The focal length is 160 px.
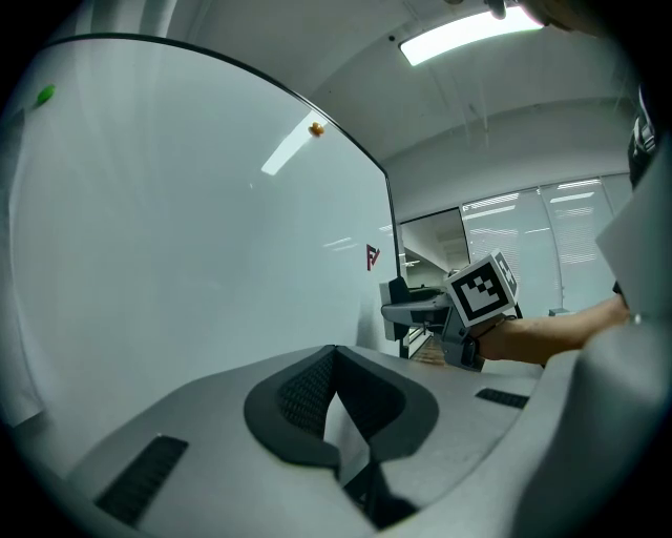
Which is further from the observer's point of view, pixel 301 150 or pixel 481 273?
pixel 301 150

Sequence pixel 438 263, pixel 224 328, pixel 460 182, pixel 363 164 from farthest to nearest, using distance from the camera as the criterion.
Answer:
pixel 438 263
pixel 460 182
pixel 363 164
pixel 224 328

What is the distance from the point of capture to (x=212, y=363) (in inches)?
4.59

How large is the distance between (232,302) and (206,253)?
0.177ft

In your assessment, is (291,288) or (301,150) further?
(301,150)

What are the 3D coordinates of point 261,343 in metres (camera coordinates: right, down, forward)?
(-0.081, 0.082, 0.157)

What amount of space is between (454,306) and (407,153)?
9.836 ft

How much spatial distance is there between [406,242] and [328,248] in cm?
263.3

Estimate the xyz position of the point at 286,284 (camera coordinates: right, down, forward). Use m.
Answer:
(-0.060, 0.019, 0.188)

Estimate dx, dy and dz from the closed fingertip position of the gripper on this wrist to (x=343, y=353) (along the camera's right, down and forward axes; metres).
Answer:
(-0.003, 0.000, -0.018)

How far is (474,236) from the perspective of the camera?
165.1 centimetres

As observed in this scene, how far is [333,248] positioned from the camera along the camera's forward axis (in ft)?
0.839

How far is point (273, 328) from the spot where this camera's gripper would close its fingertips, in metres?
0.100

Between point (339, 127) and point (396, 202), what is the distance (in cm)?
242.5

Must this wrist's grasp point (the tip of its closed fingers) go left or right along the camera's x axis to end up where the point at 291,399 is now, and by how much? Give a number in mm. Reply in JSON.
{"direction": "left", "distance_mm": 29}

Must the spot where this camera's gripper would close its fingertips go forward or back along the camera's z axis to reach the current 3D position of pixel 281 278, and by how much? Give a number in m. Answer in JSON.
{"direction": "forward", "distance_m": 0.075}

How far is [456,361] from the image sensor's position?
0.182 metres

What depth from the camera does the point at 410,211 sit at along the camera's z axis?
89.38 inches

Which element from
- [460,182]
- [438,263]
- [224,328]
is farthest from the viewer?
[438,263]

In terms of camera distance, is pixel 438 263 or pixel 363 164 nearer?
pixel 363 164

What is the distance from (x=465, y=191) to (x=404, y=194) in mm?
918

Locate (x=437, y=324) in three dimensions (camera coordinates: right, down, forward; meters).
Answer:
(0.144, 0.078, 0.196)

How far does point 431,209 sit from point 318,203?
2428 millimetres

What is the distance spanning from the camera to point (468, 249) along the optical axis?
5.583ft

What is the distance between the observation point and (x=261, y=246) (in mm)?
171

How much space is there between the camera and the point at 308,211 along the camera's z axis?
0.740 ft

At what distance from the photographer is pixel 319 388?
83 mm
